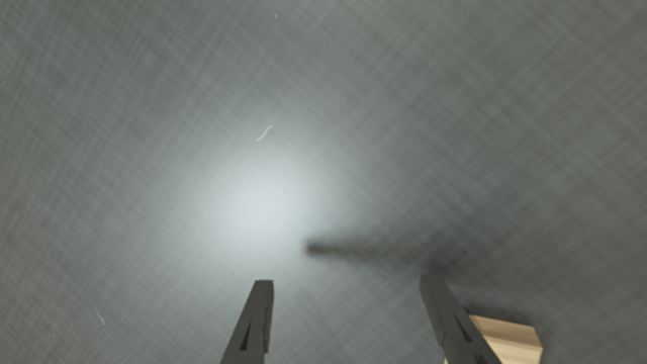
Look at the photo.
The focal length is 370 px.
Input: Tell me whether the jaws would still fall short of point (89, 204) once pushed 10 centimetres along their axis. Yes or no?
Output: no
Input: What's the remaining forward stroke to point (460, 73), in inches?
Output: about 0.8 inches
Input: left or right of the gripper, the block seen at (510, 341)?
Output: right
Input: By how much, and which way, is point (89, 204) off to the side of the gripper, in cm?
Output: 10.2 centimetres left
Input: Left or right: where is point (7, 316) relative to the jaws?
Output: left
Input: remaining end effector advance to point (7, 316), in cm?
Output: about 4.7 centimetres
